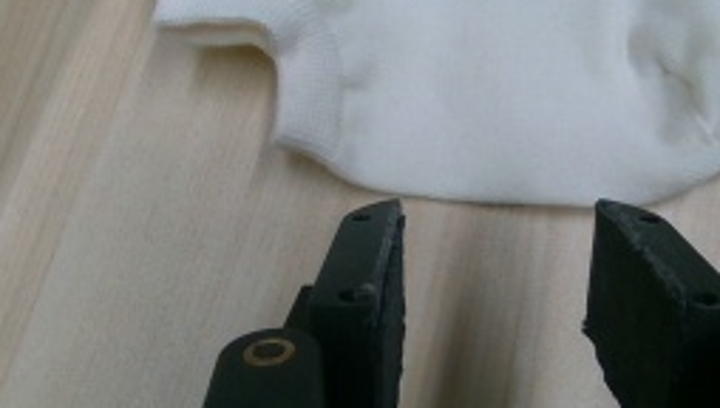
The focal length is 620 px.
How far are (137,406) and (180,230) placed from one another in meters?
0.038

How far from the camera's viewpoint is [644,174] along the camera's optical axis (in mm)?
140

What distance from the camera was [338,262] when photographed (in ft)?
0.278

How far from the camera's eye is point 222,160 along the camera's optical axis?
14.9 cm

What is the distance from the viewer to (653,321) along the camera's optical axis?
7.5cm

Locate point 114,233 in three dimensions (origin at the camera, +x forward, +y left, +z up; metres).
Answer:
(0.147, 0.054, -0.007)

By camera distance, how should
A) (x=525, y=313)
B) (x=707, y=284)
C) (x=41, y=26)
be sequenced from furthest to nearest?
(x=41, y=26), (x=525, y=313), (x=707, y=284)

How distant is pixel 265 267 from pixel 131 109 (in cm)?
5.0

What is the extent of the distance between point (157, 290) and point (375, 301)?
0.081 m

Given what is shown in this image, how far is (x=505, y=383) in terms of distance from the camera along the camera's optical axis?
0.432 feet

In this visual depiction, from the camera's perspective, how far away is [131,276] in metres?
0.144

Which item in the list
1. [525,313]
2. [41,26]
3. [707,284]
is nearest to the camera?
[707,284]

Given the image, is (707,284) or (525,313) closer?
(707,284)

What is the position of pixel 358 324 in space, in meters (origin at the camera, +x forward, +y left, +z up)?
(0.074, 0.000, -0.014)

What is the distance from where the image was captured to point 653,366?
2.95 inches

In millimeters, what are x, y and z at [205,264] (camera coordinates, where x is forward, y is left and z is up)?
(143, 34, -14)

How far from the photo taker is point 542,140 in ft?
0.474

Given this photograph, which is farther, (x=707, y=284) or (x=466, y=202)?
(x=466, y=202)

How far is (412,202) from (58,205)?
0.080 meters

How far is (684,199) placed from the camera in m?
0.138

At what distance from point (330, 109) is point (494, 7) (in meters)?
0.050

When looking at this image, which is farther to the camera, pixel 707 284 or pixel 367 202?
pixel 367 202
